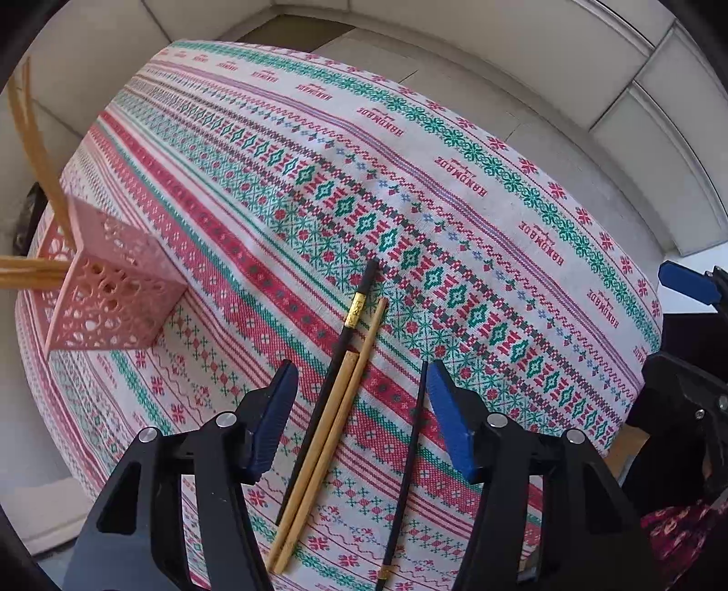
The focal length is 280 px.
**Question:** what is distance of the spot at pixel (297,434) to the camera
Answer in a sentence.
**Answer:** The spot at pixel (297,434) sits about 15.9 centimetres away.

**Question:** Measure the straight-line distance from the spot at pixel (251,166) to the spot at pixel (255,312). Answer in a sentence.
**Answer:** They're about 11.3 centimetres apart.

**Question:** camera to the spot at pixel (255,312) distance pls
Tell me briefly.
**Answer:** Estimated at 17.1 centimetres.

**Question:** If I'm looking through this camera, how far away is the spot at pixel (251,166)? Tell me briefly.
**Answer:** 18.7 centimetres or so.

**Question:** Please report the distance between the lens and the spot at pixel (374,285). Tell me briefly.
**Answer:** Estimated at 16.7 centimetres.

**Question:** Estimate depth: the spot at pixel (282,271). Answer in a sentence.
**Answer:** The camera is 17.3 centimetres from the spot at pixel (282,271).

**Question:** Estimate depth: the spot at pixel (547,401). Tell me briefly.
**Answer:** About 14.9 centimetres.

**Question:** How far back from the lens is the spot at pixel (287,367)? Tell me briefly.
**Answer:** Roughly 10.2 centimetres.

